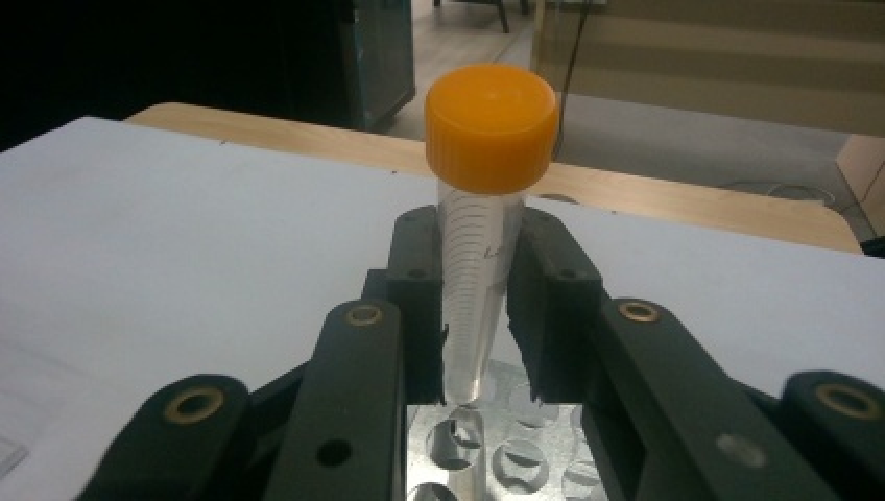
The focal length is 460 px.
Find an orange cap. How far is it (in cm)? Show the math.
Position in the image: (489, 105)
Endpoints: (426, 129), (556, 129)
Span in the image = 556 − 426 = 130 px
Actual span ≈ 1.9 cm
Distance from the camera = focal length × actual span / span in the image = 460 × 1.9 / 130 = 6.7 cm
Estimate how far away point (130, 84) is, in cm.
102.8
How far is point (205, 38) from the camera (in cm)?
117.9
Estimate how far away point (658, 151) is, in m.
1.858
